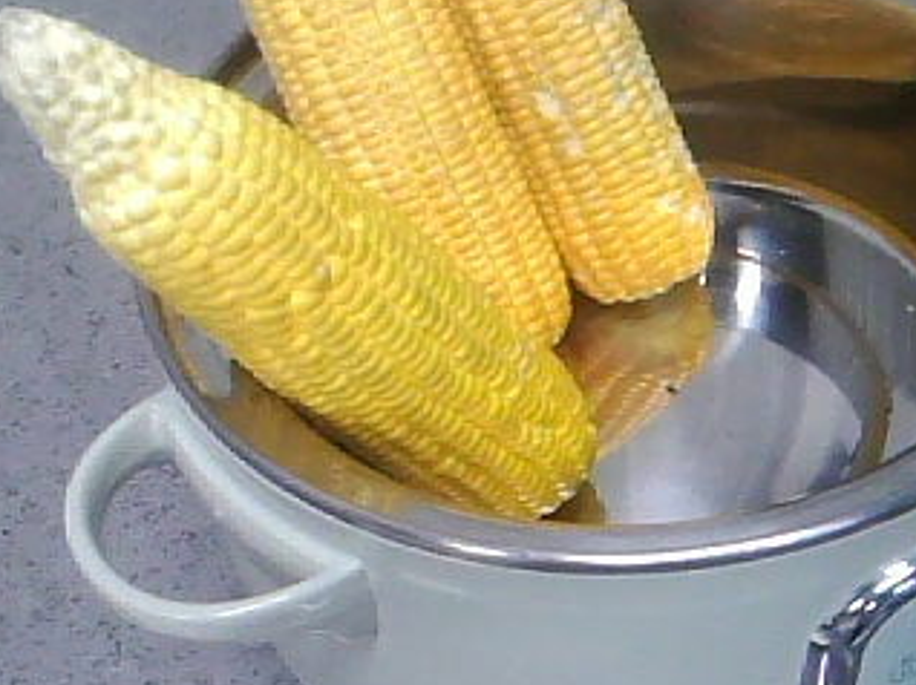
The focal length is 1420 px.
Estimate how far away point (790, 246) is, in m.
0.443
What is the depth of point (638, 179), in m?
0.389
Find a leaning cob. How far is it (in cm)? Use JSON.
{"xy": [298, 266], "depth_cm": 27.7}
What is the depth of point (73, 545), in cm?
29.1
